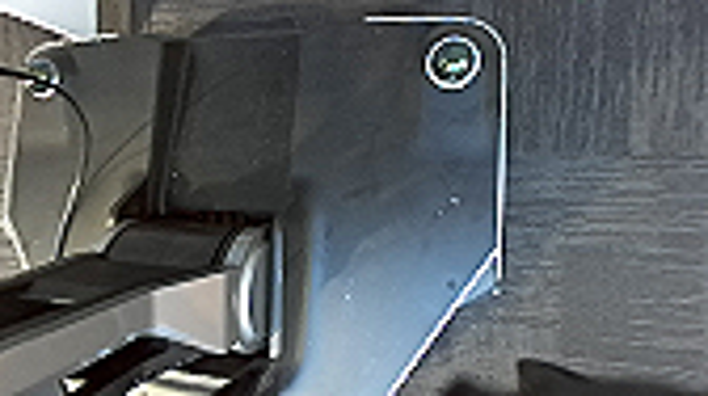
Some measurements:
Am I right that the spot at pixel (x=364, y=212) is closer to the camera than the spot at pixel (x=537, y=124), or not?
Yes.
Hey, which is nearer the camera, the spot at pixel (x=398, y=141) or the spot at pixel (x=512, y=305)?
spot at pixel (x=398, y=141)
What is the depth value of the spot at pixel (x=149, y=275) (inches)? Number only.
12.4
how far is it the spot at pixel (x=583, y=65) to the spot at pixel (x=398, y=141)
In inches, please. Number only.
16.9
